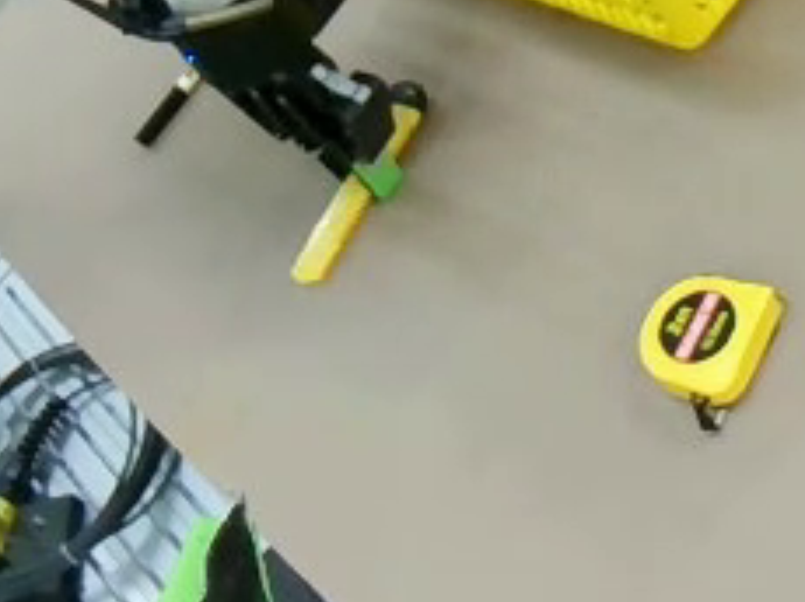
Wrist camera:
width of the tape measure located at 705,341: 6.0 cm.
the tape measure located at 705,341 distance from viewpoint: 58.2 cm.
